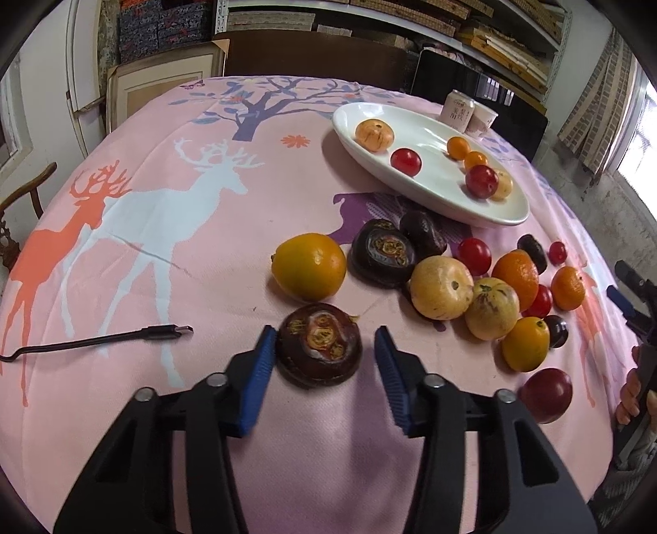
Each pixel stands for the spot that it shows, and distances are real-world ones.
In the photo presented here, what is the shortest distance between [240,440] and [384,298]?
0.377ft

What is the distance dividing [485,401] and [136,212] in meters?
0.240

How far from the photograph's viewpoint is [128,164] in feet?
0.608

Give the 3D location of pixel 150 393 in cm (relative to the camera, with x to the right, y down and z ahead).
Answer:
(-5.7, 4.0, 6.1)

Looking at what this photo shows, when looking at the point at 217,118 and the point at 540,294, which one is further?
the point at 217,118

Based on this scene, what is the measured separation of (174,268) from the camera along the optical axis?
13.6 centimetres

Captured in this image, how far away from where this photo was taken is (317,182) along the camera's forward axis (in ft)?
0.699

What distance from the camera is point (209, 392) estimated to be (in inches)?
2.66

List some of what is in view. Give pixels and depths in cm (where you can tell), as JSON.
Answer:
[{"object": "yellow-orange fruit", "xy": [308, 266], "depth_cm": 12.1}, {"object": "black cable", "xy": [102, 338]}, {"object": "white oval plate", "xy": [410, 192], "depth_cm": 18.9}]

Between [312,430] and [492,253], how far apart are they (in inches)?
8.47

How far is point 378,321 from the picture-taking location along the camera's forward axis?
0.143 metres

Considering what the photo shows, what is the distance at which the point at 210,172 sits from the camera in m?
0.199

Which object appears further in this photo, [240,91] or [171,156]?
[240,91]

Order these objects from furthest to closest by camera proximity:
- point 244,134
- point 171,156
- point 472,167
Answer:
point 244,134, point 472,167, point 171,156

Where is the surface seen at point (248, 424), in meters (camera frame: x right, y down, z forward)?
(-0.023, 0.047, 0.064)

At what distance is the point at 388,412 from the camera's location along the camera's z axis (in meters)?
0.111

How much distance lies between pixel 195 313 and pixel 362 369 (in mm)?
95

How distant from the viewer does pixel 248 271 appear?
147 mm
